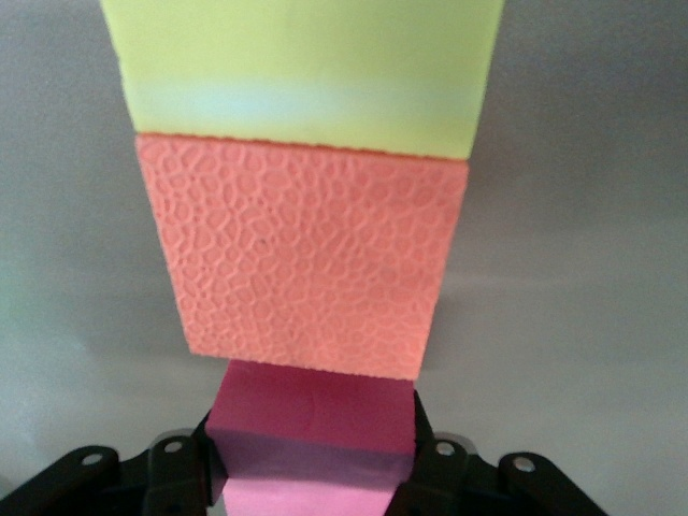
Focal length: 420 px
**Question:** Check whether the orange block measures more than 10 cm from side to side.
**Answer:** Nope

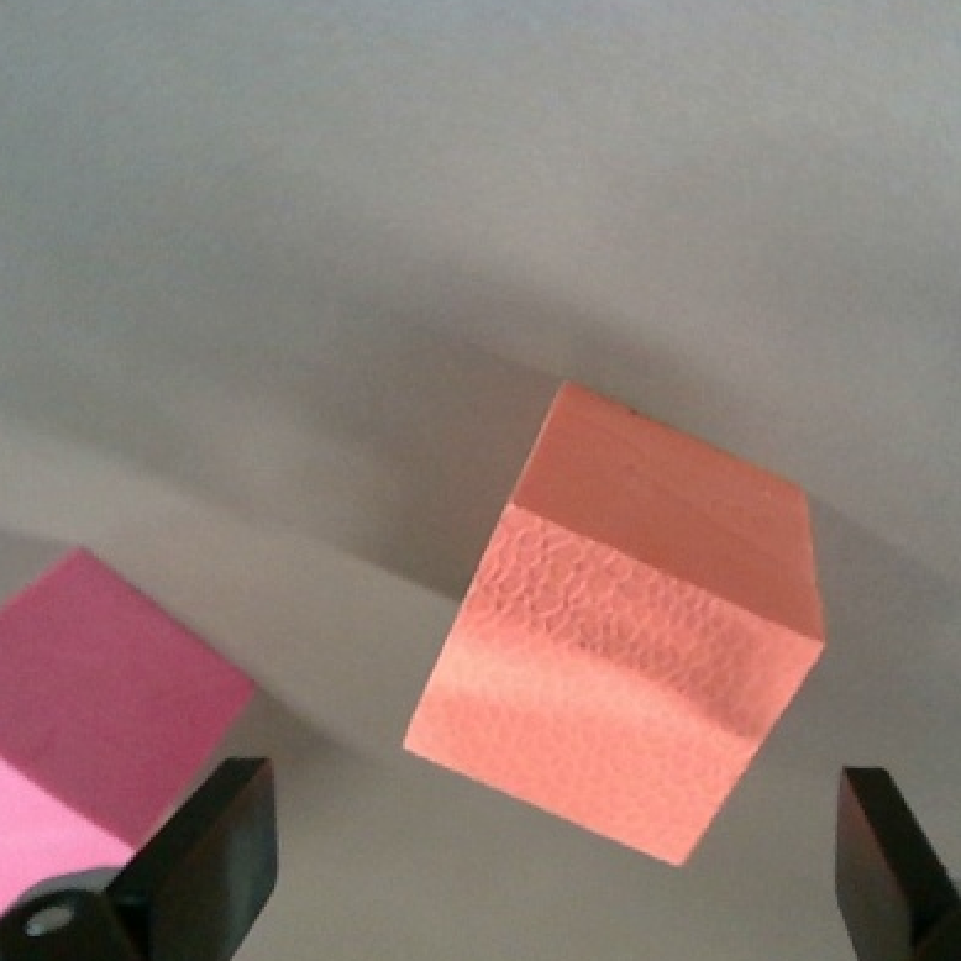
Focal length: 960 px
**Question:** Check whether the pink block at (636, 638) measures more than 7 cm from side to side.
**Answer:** Nope

